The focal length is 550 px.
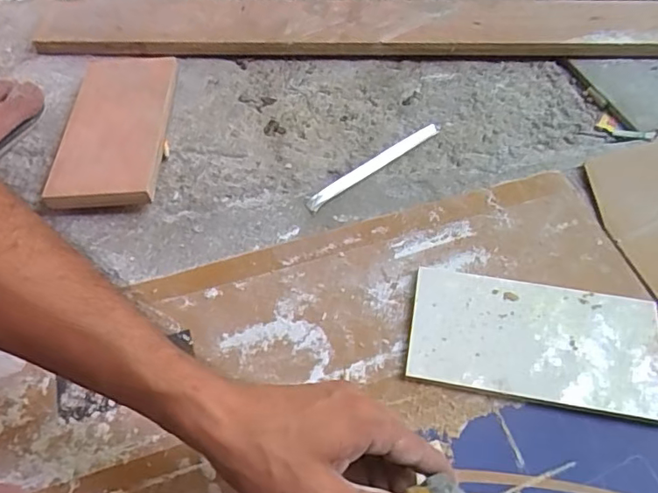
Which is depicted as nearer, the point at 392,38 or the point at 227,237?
the point at 227,237

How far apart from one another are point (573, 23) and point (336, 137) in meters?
0.337

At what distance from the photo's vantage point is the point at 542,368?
42.9 centimetres

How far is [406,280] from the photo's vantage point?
0.491 metres

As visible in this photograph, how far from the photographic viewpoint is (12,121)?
58.0 cm

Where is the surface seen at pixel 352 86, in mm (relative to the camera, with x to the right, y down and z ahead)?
(28, -193, 650)

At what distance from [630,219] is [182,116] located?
47.9cm

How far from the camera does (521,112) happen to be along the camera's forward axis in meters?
0.620

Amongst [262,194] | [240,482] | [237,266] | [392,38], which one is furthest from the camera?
[392,38]

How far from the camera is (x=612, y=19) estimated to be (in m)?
0.660

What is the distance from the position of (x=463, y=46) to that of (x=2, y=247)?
0.555m

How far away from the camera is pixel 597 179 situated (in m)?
0.540

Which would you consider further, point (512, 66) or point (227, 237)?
point (512, 66)

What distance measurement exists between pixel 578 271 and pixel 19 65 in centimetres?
67.1

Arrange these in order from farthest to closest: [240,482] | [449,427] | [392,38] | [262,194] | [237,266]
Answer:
[392,38] > [262,194] > [237,266] > [449,427] > [240,482]

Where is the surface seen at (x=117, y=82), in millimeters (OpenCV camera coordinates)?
(-242, -189, 622)

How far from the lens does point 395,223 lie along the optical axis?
1.709 feet

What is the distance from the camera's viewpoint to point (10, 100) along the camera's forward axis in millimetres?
578

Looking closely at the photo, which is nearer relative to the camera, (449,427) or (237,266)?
(449,427)

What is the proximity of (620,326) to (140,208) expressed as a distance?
452 millimetres

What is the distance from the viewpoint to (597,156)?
0.575 meters

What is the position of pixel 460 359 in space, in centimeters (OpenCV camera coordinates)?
(10.5, 9.0, 44.1)

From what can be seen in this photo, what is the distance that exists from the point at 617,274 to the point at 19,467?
506 millimetres
